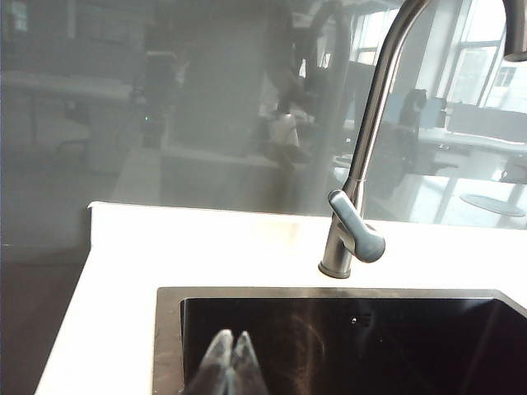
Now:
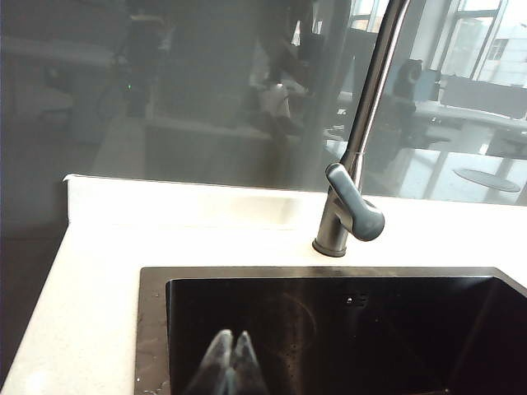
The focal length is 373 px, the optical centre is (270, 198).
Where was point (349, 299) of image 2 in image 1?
[354, 320]
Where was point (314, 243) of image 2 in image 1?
[319, 266]
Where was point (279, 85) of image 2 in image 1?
[288, 116]
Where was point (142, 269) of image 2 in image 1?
[158, 289]
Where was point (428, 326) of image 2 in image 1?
[433, 347]
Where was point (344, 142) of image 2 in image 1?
[348, 169]
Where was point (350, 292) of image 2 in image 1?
[355, 312]
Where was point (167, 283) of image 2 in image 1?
[182, 302]
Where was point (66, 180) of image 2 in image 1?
[90, 207]
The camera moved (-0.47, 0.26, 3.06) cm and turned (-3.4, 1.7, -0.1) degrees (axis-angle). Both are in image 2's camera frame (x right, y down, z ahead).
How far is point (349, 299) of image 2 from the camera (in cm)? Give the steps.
Same point in image 1: (354, 320)
Lens distortion: small
Corrected for the turn = (354, 320) rotated by (3.4, -1.7, 0.1) degrees = (341, 295)
Parallax in x = 341 − 349 = -8 px, too small to triangulate
Depth ≈ 45.9 cm
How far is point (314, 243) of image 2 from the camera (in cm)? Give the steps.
Same point in image 1: (319, 266)
Lens distortion: small
Corrected for the turn = (319, 266) rotated by (3.4, -1.7, 0.1) degrees = (307, 243)
Parallax in x = 307 − 314 = -7 px, too small to triangulate
Depth ≈ 51.8 cm
